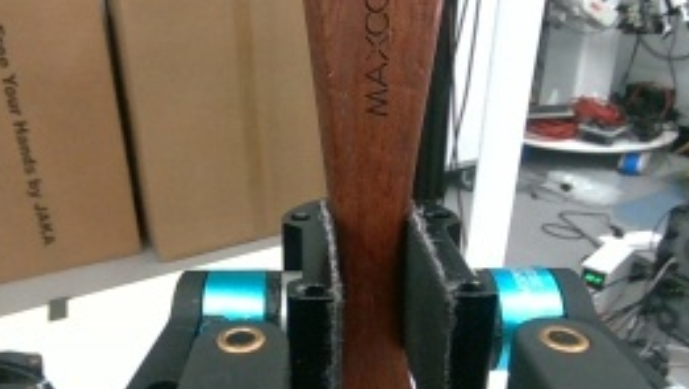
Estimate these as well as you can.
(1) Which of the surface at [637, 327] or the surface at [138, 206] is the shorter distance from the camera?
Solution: The surface at [637, 327]
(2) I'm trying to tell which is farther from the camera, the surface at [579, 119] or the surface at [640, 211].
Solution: The surface at [579, 119]
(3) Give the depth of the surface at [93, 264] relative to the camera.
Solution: About 1.89 m
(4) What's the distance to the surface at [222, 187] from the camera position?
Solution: About 1.94 m
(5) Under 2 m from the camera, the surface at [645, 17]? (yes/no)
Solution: No
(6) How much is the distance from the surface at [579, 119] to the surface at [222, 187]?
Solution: About 1.66 m
